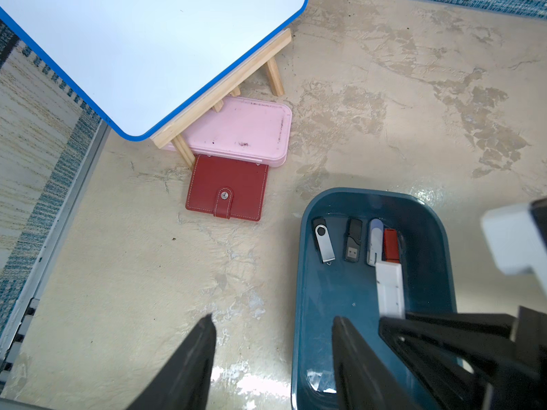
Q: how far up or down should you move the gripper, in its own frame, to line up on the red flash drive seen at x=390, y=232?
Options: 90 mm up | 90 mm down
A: 90 mm down
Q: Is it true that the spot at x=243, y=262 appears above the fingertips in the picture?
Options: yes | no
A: yes
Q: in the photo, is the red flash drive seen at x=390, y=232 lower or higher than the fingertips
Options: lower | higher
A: higher
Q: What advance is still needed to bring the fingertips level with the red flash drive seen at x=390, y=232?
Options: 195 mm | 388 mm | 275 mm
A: 195 mm
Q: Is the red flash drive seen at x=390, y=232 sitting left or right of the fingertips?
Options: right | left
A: right
